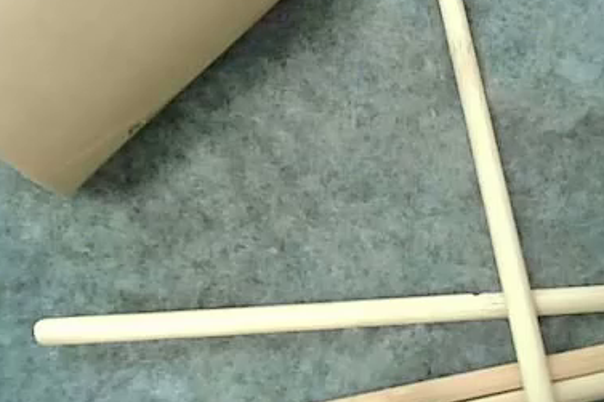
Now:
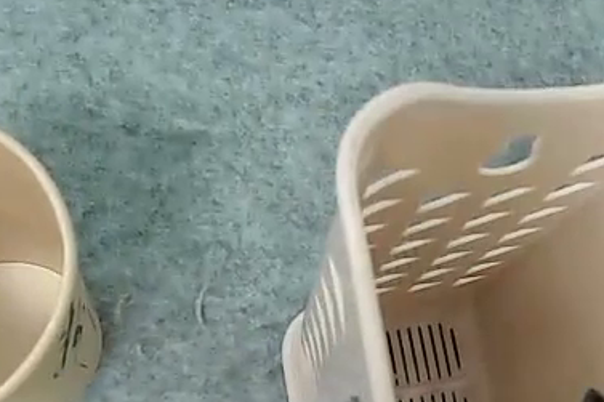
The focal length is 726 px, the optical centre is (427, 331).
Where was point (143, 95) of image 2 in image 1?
out of view
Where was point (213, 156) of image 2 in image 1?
out of view
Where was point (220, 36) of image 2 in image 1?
out of view
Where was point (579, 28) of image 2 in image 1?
out of view
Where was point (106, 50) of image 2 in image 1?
out of view
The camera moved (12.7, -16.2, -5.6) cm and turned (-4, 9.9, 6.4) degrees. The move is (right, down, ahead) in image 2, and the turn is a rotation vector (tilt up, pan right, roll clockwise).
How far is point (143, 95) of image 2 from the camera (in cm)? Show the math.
Match in image 1: out of view, so can't triangulate
Estimated depth ≈ 26.9 cm
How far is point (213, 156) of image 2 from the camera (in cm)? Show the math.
Match in image 1: out of view, so can't triangulate
Estimated depth ≈ 27.1 cm
